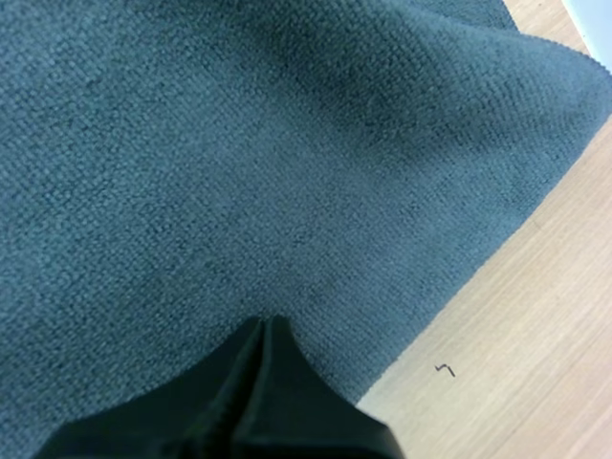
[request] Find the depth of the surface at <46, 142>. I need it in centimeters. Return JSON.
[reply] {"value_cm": 9.9}
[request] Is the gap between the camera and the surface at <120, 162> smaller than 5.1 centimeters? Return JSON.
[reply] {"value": false}
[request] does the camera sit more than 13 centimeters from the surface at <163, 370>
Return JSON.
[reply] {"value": false}
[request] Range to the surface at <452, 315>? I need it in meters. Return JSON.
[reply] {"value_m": 0.142}
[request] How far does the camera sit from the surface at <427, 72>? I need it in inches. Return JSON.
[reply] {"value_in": 4.6}
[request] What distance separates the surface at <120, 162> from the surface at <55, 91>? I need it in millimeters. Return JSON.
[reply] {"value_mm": 25}
